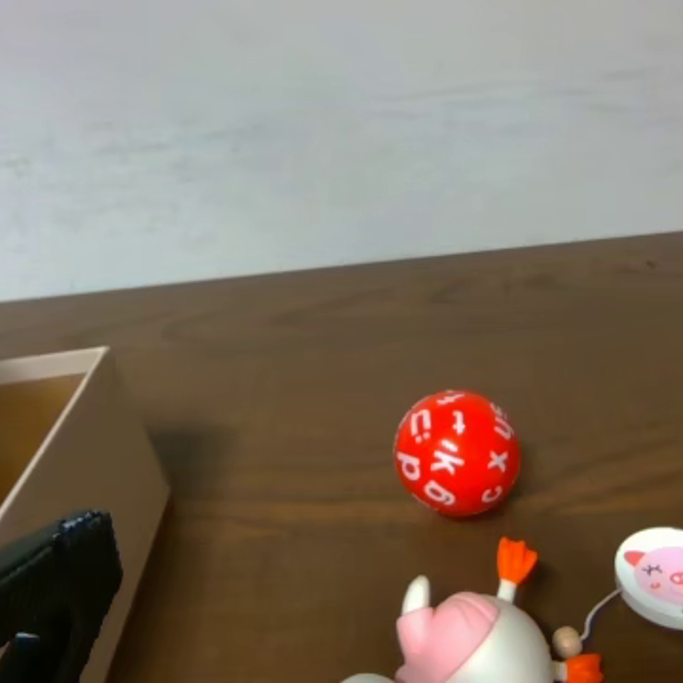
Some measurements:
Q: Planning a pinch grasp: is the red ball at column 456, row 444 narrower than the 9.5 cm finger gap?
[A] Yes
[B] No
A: [A] Yes
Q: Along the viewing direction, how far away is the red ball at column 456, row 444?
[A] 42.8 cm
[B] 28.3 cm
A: [B] 28.3 cm
